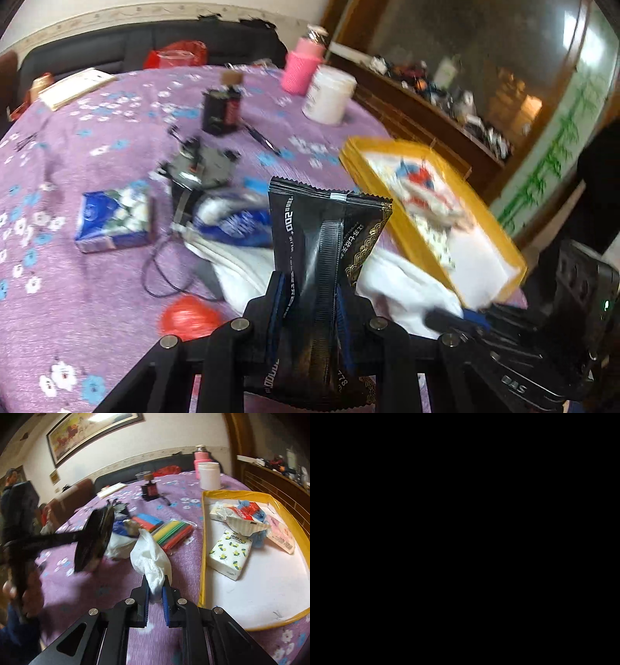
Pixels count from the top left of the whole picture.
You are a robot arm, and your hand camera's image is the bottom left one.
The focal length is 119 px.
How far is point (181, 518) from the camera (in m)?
0.269
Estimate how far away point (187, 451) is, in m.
1.234
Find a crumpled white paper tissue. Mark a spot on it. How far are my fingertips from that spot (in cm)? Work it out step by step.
Where the fingertips would meet: pixel (154, 579), depth ≈ 12.9 cm
Crumpled white paper tissue: pixel (151, 556), depth ≈ 12.7 cm
Ahead = object depth − fingertip depth = 12.7 − 12.9 = -0.2 cm
Right of the fingertips ≈ -0.3 cm
Down from the fingertips ≈ -2.6 cm
Straight-line distance = √(ahead² + right² + down²) = √((-0.2)² + (-0.3)² + (-2.6)²) = 2.6 cm
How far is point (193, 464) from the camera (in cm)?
120.0
